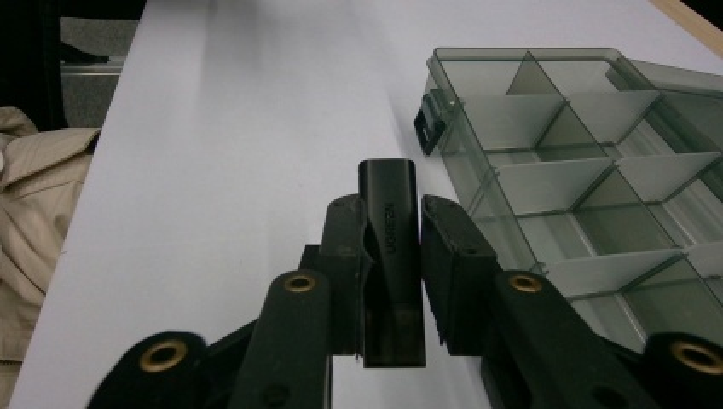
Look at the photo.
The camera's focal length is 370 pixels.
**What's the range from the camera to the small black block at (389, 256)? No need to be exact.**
0.09 m

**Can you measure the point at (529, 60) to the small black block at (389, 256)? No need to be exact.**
0.20 m

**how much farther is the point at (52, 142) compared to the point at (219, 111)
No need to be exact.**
0.05 m

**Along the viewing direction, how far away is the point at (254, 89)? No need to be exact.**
0.25 m

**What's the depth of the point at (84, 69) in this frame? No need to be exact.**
1.21 m

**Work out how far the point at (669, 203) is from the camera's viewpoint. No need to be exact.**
0.21 m

